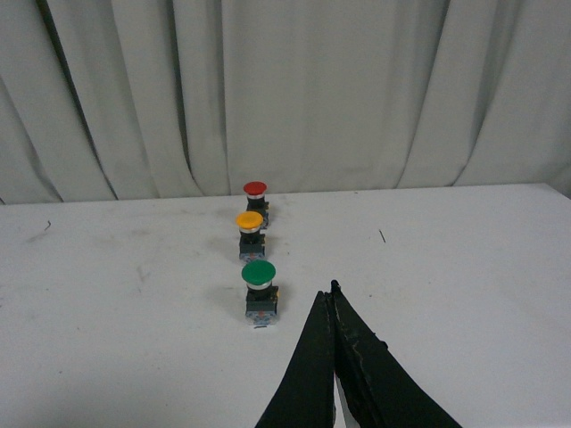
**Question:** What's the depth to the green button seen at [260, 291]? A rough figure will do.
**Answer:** approx. 393 mm

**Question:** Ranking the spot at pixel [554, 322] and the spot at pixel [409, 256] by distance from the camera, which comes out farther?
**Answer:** the spot at pixel [409, 256]

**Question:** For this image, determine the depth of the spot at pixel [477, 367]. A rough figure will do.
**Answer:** approx. 373 mm

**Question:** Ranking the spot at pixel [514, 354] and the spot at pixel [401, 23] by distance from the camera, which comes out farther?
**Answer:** the spot at pixel [401, 23]

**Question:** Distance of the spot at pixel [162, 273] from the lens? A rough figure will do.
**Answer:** approx. 512 mm

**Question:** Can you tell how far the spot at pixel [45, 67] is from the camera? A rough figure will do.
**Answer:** approx. 544 mm

